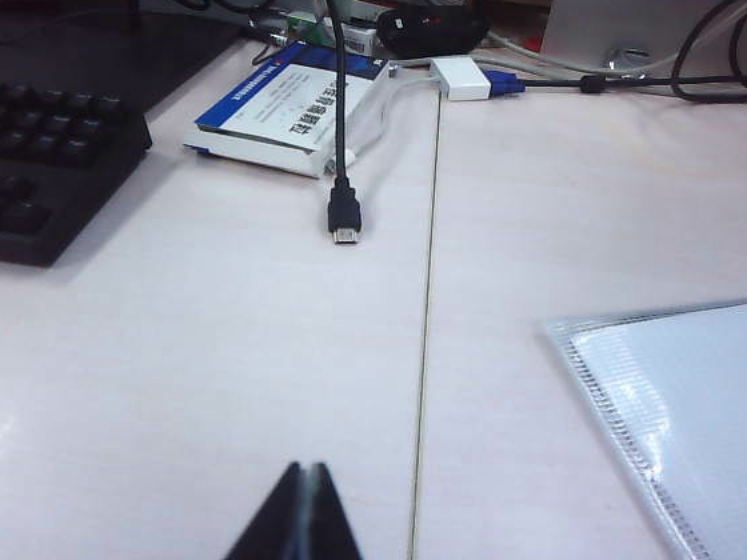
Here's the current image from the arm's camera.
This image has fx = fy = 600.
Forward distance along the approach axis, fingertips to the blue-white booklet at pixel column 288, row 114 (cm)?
35.7 cm

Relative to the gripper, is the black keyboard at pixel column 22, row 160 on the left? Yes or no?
Yes

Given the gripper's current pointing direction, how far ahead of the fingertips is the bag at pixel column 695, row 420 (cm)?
13.9 cm

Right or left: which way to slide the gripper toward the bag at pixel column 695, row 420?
Right

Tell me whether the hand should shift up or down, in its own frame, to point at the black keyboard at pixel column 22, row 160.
Down

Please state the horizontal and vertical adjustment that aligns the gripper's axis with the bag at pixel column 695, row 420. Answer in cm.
15.7 cm to the right and 12.6 cm down

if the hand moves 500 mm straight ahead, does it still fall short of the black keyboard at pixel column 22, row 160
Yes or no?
No

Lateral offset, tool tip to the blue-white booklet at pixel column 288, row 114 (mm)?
49 mm to the left

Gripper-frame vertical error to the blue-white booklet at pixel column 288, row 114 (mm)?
50 mm down

